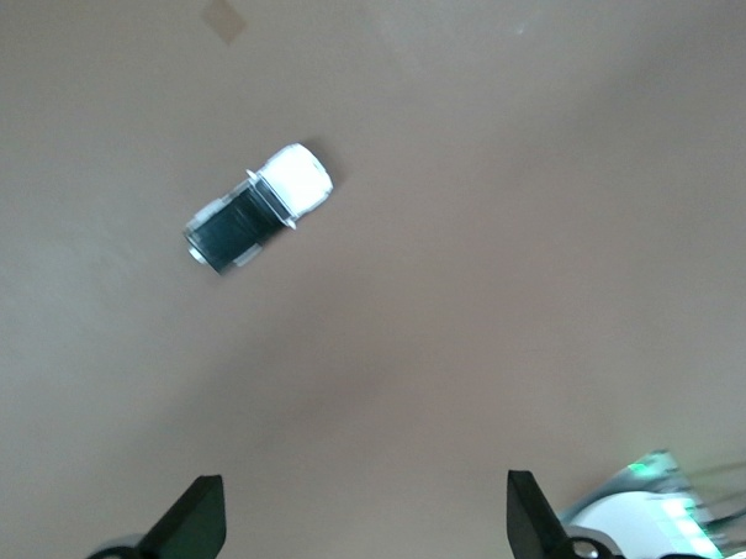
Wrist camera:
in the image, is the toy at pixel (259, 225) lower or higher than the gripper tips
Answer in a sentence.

The toy at pixel (259, 225) is higher in the image.

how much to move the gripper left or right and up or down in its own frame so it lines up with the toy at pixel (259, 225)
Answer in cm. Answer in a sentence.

In gripper coordinates, pointing the fingers straight at the toy at pixel (259, 225) calls for a shift of 10.6 cm to the left and 10.5 cm up.

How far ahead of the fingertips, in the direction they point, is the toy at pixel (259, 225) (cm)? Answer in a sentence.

Along the tool axis, the toy at pixel (259, 225) sits beyond the tool tip by 24.3 cm.

